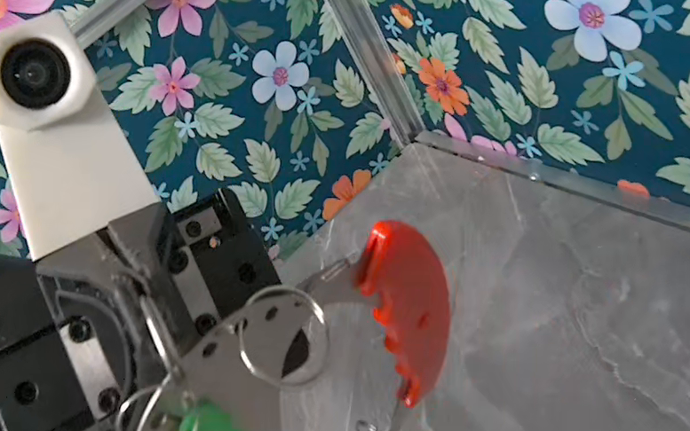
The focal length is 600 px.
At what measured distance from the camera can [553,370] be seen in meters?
0.545

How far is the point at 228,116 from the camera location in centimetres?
79.7

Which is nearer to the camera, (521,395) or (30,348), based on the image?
(30,348)

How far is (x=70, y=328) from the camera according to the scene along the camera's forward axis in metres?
0.174

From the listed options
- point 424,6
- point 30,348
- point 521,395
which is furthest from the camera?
point 424,6

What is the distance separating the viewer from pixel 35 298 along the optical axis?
0.179 m

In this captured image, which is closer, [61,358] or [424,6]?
[61,358]

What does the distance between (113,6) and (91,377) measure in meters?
0.588

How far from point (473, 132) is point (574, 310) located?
307 millimetres

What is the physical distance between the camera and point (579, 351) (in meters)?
0.547

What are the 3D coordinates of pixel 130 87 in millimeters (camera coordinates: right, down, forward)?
(-272, -153, 715)

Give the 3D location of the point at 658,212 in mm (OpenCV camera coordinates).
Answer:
(285, -5, 619)

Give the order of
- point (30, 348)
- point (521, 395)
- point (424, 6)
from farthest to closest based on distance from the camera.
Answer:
1. point (424, 6)
2. point (521, 395)
3. point (30, 348)

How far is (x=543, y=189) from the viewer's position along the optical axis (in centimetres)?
70.0

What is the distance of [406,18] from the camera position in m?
0.763

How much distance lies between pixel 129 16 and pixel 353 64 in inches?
13.06

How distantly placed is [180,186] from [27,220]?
61.2cm

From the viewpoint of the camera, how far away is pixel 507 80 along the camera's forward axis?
0.697 m

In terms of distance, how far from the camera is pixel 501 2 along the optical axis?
0.623m

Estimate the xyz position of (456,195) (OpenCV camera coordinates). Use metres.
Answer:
(0.129, -0.025, 0.755)

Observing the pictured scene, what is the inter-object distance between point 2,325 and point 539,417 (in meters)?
0.447

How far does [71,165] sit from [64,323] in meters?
0.052
